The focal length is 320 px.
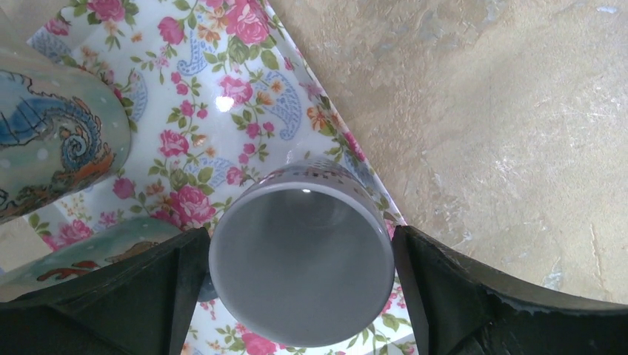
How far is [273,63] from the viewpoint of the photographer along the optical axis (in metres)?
0.183

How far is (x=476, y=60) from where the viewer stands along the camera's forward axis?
17.5 centimetres

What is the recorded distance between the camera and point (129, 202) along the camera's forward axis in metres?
0.214

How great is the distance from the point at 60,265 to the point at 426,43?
0.706 feet

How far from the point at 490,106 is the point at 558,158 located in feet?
0.169

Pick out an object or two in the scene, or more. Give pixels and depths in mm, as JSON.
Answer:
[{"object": "floral mat", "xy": [215, 97], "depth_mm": 190}, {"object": "small grey-blue cup", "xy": [301, 262], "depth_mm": 166}]

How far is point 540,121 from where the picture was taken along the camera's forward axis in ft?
0.589

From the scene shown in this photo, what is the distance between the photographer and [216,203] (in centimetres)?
20.8

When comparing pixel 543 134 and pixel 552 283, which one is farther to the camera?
pixel 552 283

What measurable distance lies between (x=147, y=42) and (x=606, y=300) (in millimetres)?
328

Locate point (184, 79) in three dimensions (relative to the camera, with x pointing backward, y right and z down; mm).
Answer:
(-189, -80, -60)

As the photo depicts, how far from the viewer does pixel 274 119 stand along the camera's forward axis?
19.0 cm

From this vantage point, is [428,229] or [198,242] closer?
[198,242]

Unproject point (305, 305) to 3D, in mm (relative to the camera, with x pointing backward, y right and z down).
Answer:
(-144, -6, 57)

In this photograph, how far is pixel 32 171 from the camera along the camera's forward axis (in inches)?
5.37

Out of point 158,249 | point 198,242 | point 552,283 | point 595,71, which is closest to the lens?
point 158,249

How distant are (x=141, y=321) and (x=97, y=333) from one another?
0.063 ft

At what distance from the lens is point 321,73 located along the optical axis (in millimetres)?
185
